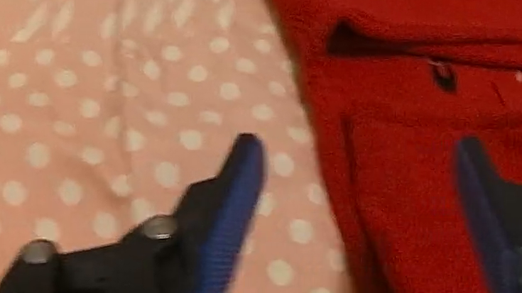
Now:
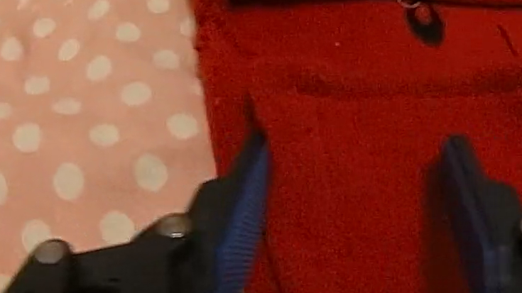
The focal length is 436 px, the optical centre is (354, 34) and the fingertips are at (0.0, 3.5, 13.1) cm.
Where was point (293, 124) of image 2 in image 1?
[373, 139]
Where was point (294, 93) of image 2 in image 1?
[371, 119]
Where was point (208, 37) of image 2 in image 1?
[316, 76]
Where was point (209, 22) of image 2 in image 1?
[316, 66]
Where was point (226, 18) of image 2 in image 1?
[326, 64]
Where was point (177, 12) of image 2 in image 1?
[277, 53]
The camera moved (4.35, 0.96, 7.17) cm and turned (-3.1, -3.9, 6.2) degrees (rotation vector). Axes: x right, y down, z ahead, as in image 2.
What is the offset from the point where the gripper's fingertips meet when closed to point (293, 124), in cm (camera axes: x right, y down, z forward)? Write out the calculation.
Match in image 1: (373, 139)
Lens distortion: small
Corrected for the turn = (373, 139) rotated by (3.1, 3.9, -6.2) degrees = (412, 111)
Shift in x = 412 − 293 = 119 px
Pixels from centre = 412 − 354 = 58 px
Depth = (focal length × move right − pixels from centre × move ahead) ÷ shift = (436 × 4.35 − 58 × 7.17) ÷ 119 = (1896.6 − 415.86) ÷ 119 = 1480.74 ÷ 119 = 12.4 cm
Right of the camera = (x − centre x) × depth ÷ focal length = (293 − 354) × 12.4 ÷ 436 = -1.7 cm
Down from the camera = (y − centre y) × depth ÷ focal length = (124 − 34) × 12.4 ÷ 436 = 2.6 cm
From the fingertips = (right, down, depth) − fingertips = (-1.7, 2.6, 12.4) − (0.0, 3.5, 13.1) = (-1.7, -0.9, -0.7) cm
Is that point where the fingertips would close? yes
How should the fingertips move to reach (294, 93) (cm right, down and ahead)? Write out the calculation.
Match in image 1: (371, 119)
Lens distortion: small
Corrected for the turn = (371, 119) rotated by (3.1, 3.9, -6.2) degrees = (408, 91)
Shift in x = 408 − 294 = 114 px
Pixels from centre = 408 − 354 = 54 px
Depth = (focal length × move right − pixels from centre × move ahead) ÷ shift = (436 × 4.35 − 54 × 7.17) ÷ 114 = (1896.6 − 387.18) ÷ 114 = 1509.42 ÷ 114 = 13.2 cm
Right of the camera = (x − centre x) × depth ÷ focal length = (294 − 354) × 13.2 ÷ 436 = -1.8 cm
Down from the camera = (y − centre y) × depth ÷ focal length = (93 − 34) × 13.2 ÷ 436 = 1.8 cm
From the fingertips = (right, down, depth) − fingertips = (-1.8, 1.8, 13.2) − (0.0, 3.5, 13.1) = (-1.8, -1.7, 0.1) cm
Is that point where the fingertips would close? maybe
